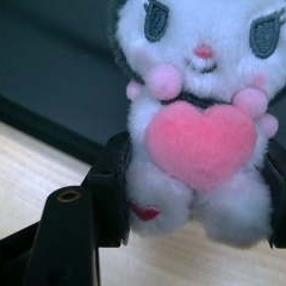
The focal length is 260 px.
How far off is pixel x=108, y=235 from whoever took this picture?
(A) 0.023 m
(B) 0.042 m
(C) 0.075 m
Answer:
C
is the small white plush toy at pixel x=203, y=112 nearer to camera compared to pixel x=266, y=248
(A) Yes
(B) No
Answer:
A
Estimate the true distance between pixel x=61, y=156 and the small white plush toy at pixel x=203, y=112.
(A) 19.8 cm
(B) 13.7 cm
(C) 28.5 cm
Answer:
B
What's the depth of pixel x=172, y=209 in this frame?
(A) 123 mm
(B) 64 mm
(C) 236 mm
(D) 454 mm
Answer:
B
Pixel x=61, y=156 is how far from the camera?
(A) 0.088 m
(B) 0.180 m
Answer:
B
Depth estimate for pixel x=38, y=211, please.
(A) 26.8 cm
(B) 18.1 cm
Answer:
B
